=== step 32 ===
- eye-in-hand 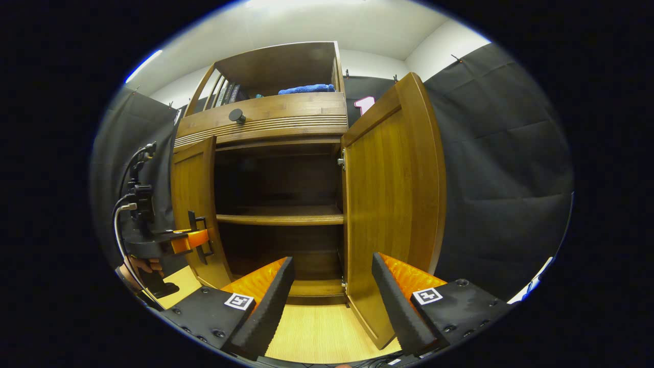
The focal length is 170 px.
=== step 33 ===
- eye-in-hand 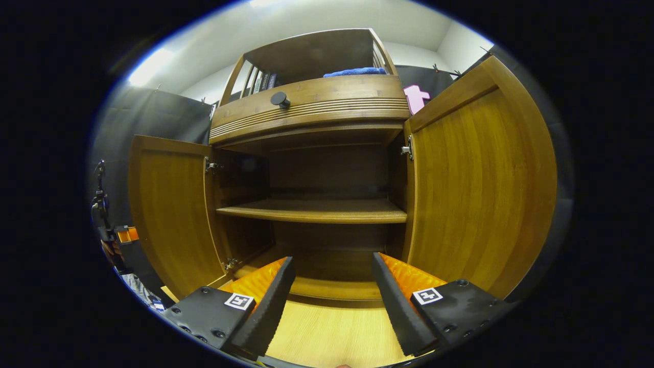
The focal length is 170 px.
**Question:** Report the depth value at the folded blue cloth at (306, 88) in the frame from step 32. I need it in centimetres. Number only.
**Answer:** 41.8

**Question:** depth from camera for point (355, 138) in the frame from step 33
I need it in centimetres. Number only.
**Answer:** 46.1

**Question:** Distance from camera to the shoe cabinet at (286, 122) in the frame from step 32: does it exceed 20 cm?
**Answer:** Yes.

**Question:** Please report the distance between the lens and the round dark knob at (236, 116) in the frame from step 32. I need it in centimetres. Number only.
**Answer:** 33.2

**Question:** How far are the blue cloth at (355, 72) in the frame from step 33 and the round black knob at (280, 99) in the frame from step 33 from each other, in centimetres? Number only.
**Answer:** 23.3

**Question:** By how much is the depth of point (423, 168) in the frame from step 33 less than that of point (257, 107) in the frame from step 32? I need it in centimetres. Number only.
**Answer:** 12.6

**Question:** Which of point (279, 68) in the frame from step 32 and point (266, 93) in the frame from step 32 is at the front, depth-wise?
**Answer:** point (279, 68) in the frame from step 32

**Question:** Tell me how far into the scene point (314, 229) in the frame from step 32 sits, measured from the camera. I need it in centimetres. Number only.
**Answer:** 79.8

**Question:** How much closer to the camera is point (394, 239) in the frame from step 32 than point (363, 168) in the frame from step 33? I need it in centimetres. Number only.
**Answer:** 55.1

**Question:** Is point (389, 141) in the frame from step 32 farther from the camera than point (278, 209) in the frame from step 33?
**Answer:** No.

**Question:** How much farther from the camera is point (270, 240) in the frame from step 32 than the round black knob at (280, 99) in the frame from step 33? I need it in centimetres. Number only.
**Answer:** 47.7

